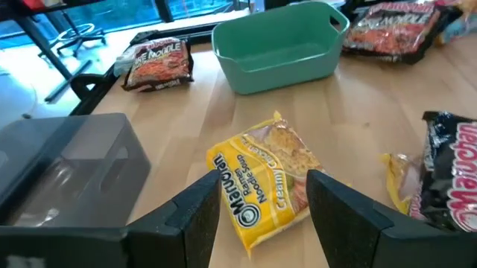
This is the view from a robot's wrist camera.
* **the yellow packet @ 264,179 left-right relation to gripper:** right
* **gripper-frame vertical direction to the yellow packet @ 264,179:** down
